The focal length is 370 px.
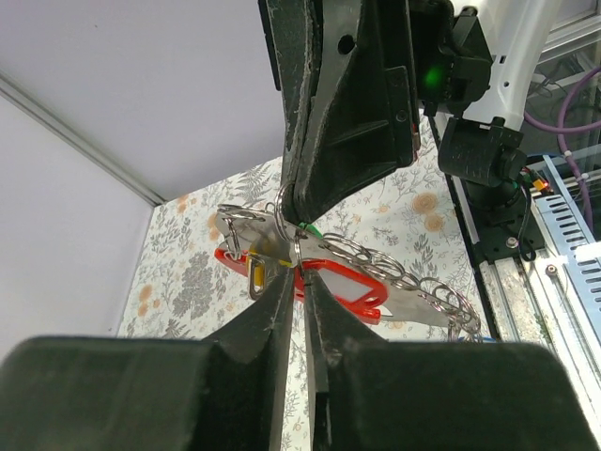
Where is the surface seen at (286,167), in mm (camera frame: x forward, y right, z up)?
(143, -6, 24)

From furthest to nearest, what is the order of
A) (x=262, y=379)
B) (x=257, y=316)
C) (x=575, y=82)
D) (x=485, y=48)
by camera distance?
(x=575, y=82)
(x=485, y=48)
(x=257, y=316)
(x=262, y=379)

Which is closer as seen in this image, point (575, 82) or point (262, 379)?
point (262, 379)

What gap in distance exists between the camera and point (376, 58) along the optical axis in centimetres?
17.2

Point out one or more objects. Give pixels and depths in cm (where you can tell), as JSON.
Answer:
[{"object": "yellow tag", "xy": [256, 274], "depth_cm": 15.7}, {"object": "keyring", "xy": [280, 215]}]

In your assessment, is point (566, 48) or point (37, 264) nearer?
point (566, 48)

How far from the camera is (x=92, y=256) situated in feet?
2.625

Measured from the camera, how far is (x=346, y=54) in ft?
0.519

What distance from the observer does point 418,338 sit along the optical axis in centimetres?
47.0

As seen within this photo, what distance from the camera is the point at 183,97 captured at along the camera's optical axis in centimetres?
75.5

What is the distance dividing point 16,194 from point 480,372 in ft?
2.856

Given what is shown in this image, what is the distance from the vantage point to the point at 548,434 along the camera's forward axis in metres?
0.030

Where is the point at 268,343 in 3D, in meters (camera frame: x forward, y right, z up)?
(0.075, -0.007, -0.023)

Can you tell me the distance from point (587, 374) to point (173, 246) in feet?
2.486

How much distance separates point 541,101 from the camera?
56.4 cm

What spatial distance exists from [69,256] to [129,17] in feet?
1.570

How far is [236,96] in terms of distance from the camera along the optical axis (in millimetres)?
754

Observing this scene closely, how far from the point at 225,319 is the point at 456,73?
52.7cm
